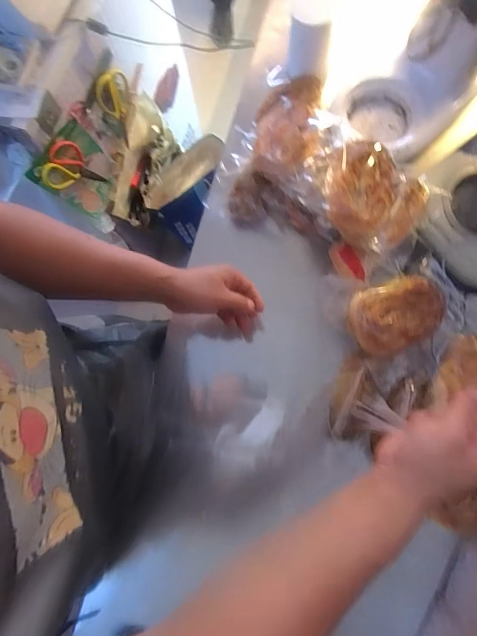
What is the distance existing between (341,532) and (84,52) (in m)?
0.944

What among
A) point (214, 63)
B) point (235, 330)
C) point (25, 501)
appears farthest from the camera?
point (214, 63)

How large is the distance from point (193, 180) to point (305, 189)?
2.395 feet

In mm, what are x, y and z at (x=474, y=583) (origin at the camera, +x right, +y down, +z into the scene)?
(301, 330, 535)

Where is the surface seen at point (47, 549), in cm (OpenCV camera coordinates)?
(-13.3, 15.8, 30.2)

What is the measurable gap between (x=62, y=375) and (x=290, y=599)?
0.263m

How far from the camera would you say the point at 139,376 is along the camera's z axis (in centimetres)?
55.1

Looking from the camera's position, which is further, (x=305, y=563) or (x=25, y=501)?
(x=305, y=563)

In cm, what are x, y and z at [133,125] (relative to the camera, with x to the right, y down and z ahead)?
(-27.8, -52.1, 102.5)

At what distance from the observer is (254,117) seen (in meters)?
0.709

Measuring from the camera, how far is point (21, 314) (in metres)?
0.350

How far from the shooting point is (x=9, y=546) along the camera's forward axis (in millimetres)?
268

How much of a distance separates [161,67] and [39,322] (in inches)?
40.03

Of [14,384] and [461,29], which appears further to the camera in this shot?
[461,29]

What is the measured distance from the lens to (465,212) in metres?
0.637

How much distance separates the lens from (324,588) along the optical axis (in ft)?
1.115

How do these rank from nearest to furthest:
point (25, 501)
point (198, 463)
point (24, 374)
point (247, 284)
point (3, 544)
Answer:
point (3, 544)
point (25, 501)
point (24, 374)
point (247, 284)
point (198, 463)

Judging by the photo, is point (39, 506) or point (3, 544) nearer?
point (3, 544)

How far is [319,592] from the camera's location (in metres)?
0.339

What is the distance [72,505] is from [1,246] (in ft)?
0.908

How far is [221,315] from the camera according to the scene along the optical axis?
575 mm

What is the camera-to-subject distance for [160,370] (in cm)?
77.5

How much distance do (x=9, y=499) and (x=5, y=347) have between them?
0.107 meters
